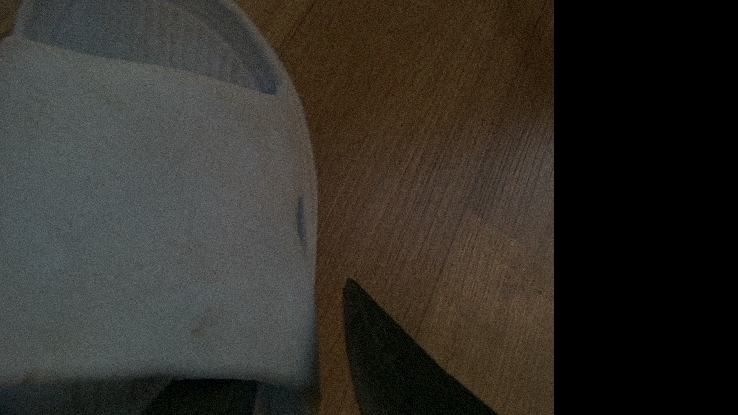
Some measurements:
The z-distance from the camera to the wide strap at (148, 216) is 6.8 centimeters.
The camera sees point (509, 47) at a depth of 18.5 centimeters.
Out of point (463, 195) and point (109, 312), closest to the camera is point (109, 312).
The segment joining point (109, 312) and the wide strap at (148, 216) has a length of 1.9 centimeters.
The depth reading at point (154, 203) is 6.9 centimeters.
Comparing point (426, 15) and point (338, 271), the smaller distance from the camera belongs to point (338, 271).
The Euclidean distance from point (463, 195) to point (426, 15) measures 9.2 centimeters.
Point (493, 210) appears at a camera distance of 16.3 centimeters.
